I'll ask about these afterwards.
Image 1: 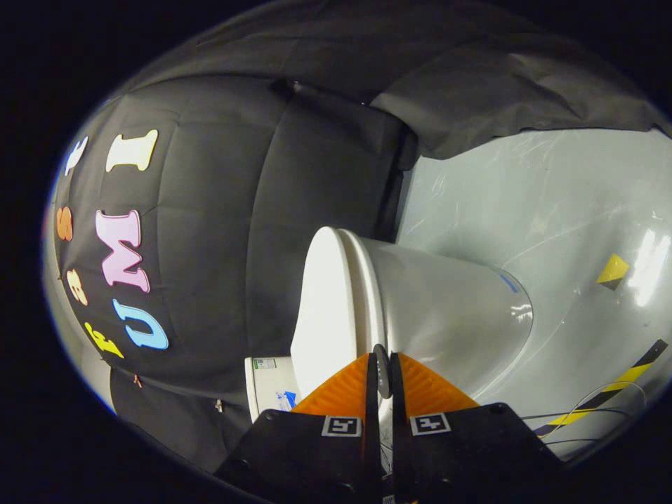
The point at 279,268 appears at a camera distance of 95 cm.
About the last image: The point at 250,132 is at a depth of 69 cm.
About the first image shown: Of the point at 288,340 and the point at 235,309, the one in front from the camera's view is the point at 235,309.
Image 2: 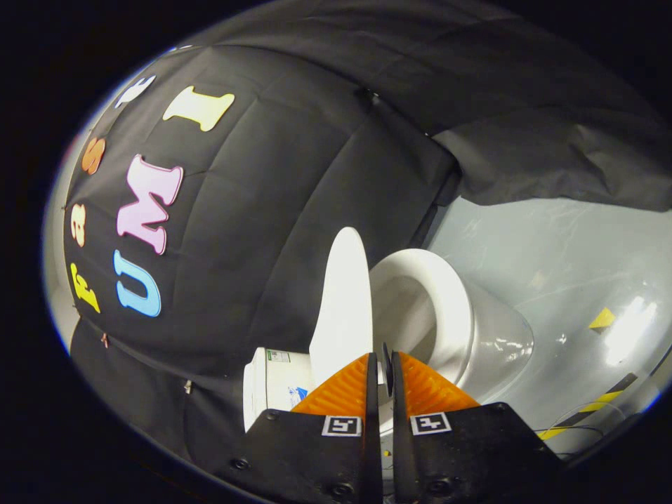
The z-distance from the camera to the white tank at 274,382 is 47 cm.
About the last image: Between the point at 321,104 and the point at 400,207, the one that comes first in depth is the point at 321,104.
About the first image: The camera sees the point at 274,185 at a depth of 82 cm.
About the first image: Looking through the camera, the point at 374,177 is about 98 cm away.
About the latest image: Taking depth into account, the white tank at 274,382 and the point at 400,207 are 94 cm apart.
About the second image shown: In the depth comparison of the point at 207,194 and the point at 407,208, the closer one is the point at 207,194.
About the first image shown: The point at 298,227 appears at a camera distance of 92 cm.
